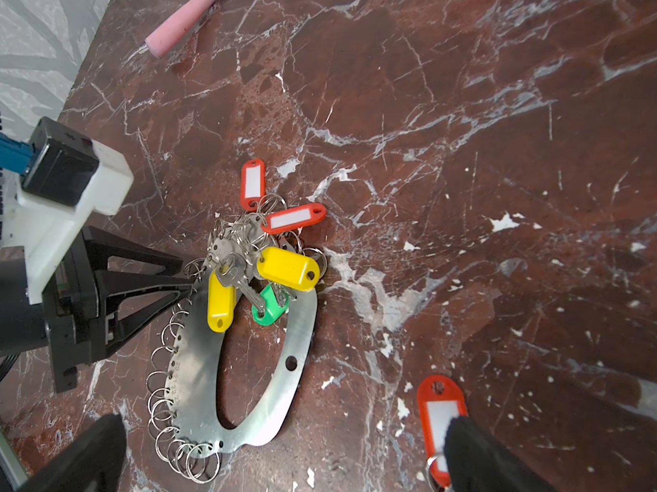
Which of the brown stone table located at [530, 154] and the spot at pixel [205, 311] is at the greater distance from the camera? The spot at pixel [205, 311].
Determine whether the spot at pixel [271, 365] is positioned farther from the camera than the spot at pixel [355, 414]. Yes.
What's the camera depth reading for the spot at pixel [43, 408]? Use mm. About 311mm.
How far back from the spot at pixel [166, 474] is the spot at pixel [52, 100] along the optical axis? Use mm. About 343mm.
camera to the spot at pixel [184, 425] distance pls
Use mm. About 236mm.
